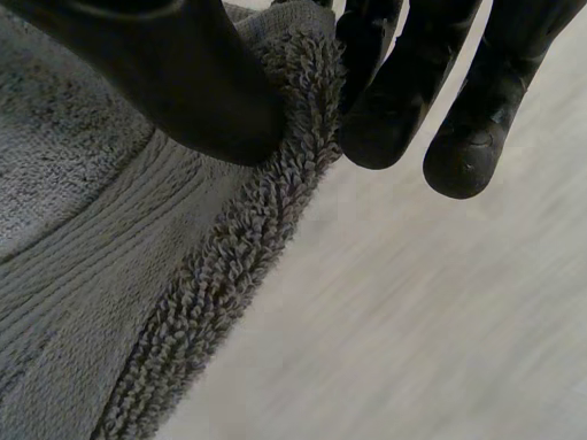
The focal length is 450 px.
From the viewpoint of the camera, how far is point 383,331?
48.6 cm

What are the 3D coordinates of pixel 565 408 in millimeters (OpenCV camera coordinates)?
(276, 191, 452)

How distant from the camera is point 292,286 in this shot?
50.4 cm

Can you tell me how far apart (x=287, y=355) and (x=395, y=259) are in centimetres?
15.8

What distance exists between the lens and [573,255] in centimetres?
45.5

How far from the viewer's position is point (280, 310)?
50.6 cm

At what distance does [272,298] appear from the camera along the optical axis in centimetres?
50.7

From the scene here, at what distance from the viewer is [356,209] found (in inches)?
19.47

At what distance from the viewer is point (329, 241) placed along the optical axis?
1.635 ft

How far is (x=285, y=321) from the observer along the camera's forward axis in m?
0.51

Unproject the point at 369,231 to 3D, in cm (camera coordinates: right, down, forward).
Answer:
(8.3, 1.2, 49.1)

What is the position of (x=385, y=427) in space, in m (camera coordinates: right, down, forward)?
(0.097, 0.220, 0.483)

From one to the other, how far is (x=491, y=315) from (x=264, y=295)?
242mm

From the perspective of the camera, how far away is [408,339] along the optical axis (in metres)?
0.48

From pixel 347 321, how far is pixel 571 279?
9.31 inches

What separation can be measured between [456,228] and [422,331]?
0.12m

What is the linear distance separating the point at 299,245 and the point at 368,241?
76 millimetres

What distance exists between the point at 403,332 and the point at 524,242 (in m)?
0.16
